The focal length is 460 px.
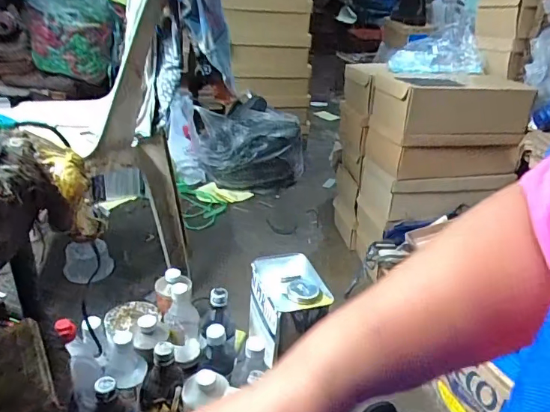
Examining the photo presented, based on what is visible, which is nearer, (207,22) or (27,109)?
(207,22)

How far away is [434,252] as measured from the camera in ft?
0.969

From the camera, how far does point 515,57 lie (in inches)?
44.10

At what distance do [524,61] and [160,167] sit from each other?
0.891 metres

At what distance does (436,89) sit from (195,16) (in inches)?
20.19

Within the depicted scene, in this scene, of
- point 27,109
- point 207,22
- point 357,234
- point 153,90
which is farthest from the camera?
point 357,234

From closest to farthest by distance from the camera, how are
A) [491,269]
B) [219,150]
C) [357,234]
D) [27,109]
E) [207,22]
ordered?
[491,269], [207,22], [27,109], [357,234], [219,150]

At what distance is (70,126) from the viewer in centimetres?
105.4

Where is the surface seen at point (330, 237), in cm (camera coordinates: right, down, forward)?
(17.0, 9.5, 141.4)

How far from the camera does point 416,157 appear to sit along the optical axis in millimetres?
1024

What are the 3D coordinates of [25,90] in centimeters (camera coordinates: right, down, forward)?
(-85.7, -39.8, 159.3)

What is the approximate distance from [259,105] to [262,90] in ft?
0.844

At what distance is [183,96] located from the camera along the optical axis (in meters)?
1.650

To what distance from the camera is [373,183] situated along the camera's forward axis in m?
1.111

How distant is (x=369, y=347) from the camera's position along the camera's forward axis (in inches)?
10.40

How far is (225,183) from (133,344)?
0.836 m

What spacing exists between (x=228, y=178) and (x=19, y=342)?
110.0 cm

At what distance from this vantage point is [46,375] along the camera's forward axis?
0.494m

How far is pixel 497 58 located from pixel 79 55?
1.290 m

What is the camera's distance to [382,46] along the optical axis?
8.059 feet

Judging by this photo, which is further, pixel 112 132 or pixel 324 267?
pixel 324 267

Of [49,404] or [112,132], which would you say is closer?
[49,404]

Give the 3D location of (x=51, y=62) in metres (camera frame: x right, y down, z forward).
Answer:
(-0.756, -0.485, 1.565)
